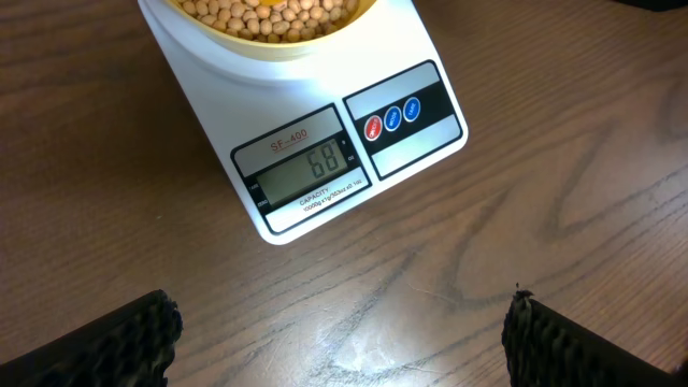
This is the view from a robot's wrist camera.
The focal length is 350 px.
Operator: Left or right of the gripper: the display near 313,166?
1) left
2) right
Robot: 1) left
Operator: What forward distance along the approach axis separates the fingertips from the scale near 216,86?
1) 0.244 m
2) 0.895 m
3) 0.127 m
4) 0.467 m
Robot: 3) 0.127 m
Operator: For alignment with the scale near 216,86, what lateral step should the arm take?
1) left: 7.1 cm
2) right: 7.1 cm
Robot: 1) left: 7.1 cm
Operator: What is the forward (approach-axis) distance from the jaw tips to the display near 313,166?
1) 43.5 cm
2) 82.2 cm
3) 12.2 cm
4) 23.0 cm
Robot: 3) 12.2 cm
